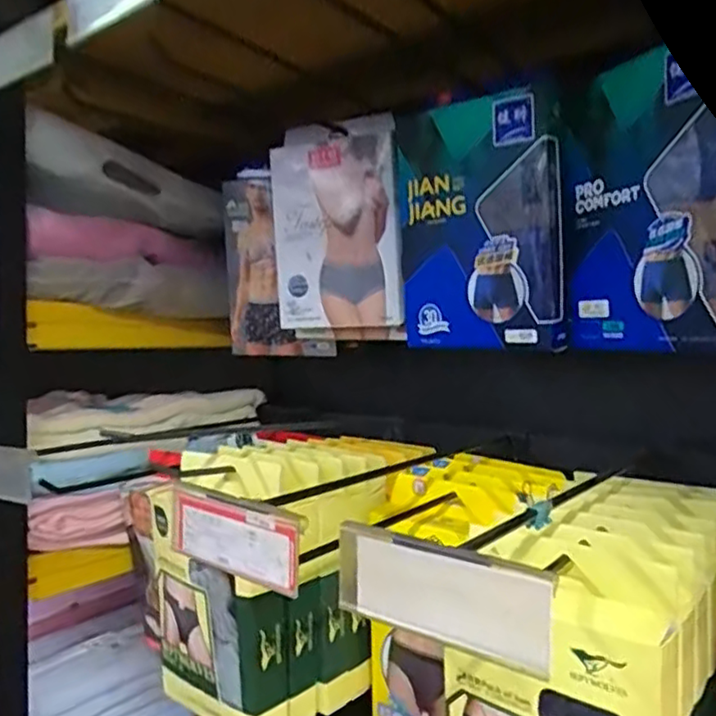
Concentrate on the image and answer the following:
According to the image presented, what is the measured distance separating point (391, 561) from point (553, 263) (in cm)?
27.9

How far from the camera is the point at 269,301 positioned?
71.7cm

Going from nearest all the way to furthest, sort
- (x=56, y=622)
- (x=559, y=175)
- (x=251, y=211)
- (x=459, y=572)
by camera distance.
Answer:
(x=459, y=572), (x=559, y=175), (x=251, y=211), (x=56, y=622)

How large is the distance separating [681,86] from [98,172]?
0.524 m

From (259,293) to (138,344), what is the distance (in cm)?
14.3

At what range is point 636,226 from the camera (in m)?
0.420

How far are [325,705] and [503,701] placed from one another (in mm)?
218

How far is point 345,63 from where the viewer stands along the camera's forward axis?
2.065 feet

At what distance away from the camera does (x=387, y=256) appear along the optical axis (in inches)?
22.13

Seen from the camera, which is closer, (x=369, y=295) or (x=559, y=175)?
(x=559, y=175)

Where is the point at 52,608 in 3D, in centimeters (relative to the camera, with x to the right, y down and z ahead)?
(-39.9, 32.7, 85.1)

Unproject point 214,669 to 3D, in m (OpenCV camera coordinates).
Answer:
(-0.112, 0.243, 0.507)

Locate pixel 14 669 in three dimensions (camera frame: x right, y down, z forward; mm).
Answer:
(-349, 317, 662)

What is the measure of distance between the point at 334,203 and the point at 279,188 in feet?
0.200

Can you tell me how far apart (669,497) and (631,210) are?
0.677 feet

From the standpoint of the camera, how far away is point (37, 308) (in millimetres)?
629

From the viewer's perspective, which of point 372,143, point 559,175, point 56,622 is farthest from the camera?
point 56,622

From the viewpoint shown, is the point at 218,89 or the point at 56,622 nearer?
the point at 218,89

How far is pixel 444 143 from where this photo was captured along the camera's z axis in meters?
0.494

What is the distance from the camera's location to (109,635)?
2.765 ft

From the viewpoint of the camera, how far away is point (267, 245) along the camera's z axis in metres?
0.679

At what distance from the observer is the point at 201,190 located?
0.704 metres

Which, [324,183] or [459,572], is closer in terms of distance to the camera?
[459,572]
